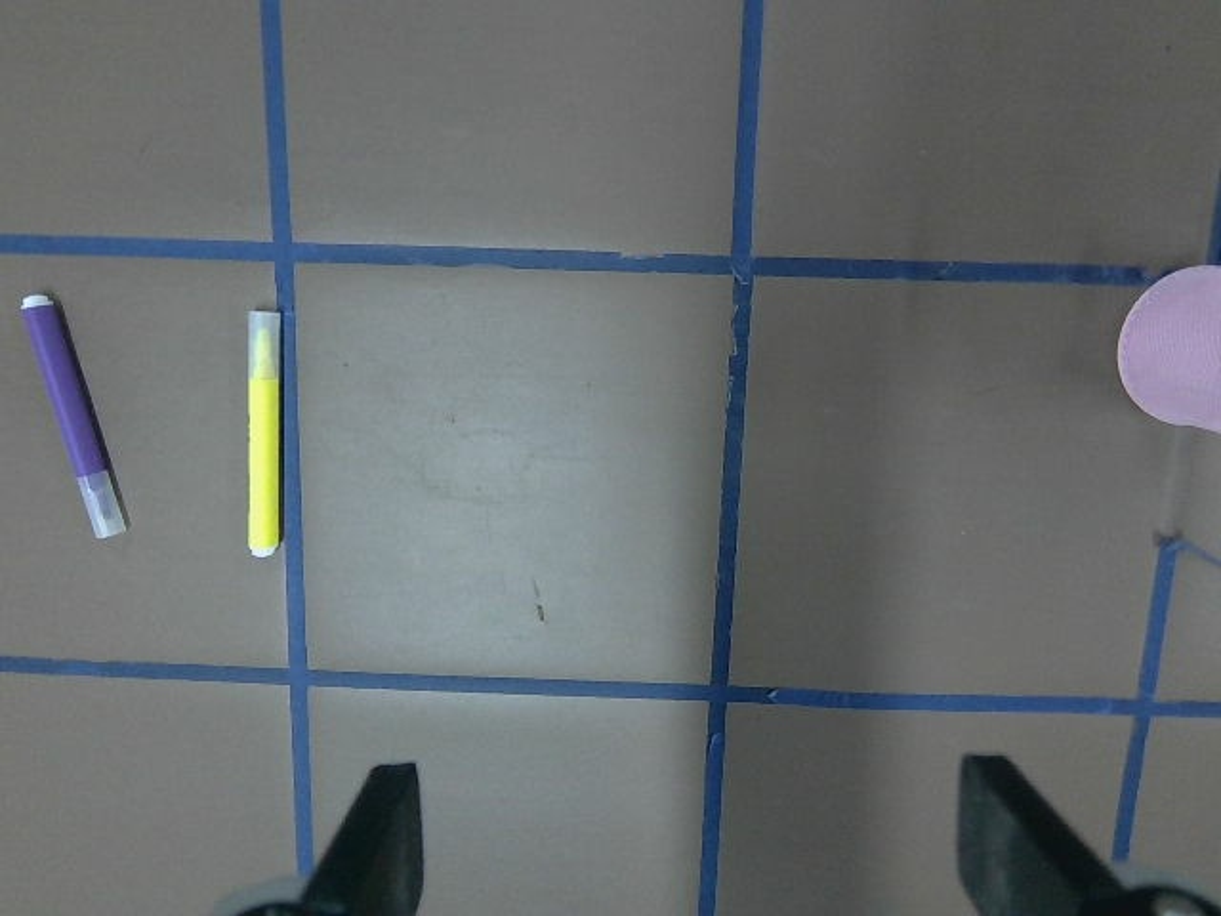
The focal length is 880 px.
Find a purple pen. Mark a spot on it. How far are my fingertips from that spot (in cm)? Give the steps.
Where the fingertips would meet: at (684, 778), depth ≈ 16.0 cm
Purple pen: at (73, 415), depth ≈ 47.3 cm
Ahead = object depth − fingertip depth = 47.3 − 16.0 = 31.3 cm
Right of the fingertips ≈ -30.5 cm
Down from the fingertips ≈ -8.1 cm
Total distance = √(ahead² + right² + down²) = √(31.3² + (-30.5)² + (-8.1)²) = 44.4 cm
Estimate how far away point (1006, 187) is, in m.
0.45
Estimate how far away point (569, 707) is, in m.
0.51
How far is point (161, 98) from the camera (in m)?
0.45
